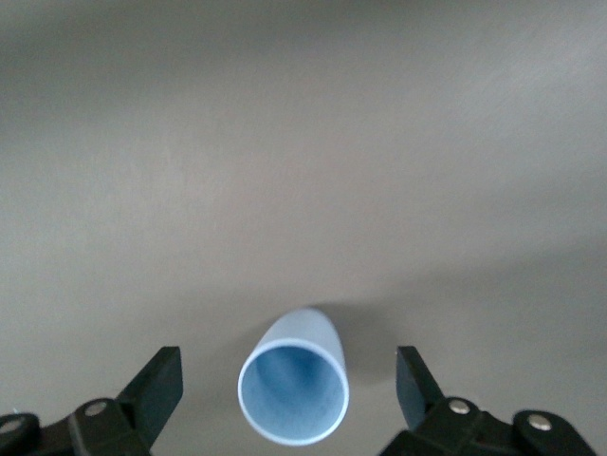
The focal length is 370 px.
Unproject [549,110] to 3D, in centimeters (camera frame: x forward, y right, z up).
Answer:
(31.0, 20.8, 10.1)

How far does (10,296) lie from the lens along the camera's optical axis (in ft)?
1.266

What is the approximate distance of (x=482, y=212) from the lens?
327mm

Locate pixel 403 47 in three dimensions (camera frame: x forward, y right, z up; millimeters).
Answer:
(315, 84, 157)

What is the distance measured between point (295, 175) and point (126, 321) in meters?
0.230

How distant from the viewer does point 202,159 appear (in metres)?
0.346

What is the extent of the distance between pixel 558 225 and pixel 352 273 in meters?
0.186

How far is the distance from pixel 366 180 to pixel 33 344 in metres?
0.391

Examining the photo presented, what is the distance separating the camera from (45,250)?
375 millimetres

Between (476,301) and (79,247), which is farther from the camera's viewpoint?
(79,247)

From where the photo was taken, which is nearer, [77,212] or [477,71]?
[477,71]

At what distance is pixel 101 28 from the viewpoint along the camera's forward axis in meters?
0.340

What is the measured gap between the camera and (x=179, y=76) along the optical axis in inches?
13.31

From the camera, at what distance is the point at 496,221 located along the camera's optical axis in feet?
1.071

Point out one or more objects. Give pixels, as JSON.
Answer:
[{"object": "small light-blue smooth tumbler cup", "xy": [295, 387]}]

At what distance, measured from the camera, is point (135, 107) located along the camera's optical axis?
346 millimetres

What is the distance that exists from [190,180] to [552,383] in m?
0.391

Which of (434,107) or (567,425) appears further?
(434,107)
